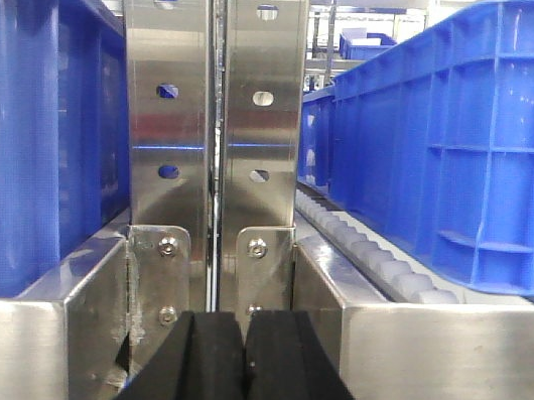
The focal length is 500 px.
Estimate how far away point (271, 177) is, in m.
0.301
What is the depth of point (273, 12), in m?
0.271
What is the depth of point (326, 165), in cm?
64.9
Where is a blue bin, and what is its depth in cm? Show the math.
Location: (451, 131)
Edges: (449, 18), (449, 277)
Span in pixels = 277 - 18 = 259 px
True span ~ 15.8 cm
Depth = focal length * true span / span in pixels = 500 * 15.8 / 259 = 30.5 cm
